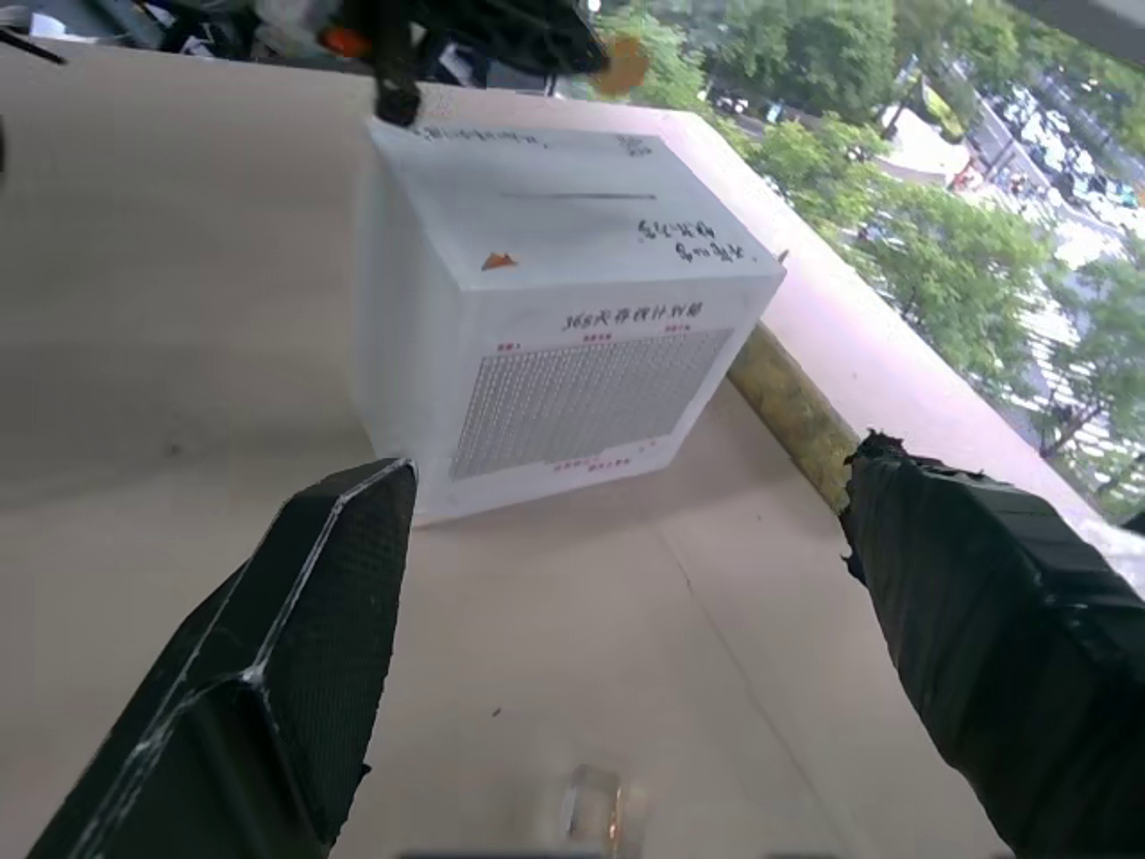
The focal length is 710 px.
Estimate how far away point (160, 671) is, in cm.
5.9
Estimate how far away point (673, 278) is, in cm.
31.0
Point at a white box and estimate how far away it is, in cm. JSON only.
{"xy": [559, 367], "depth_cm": 31.5}
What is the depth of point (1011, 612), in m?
0.068
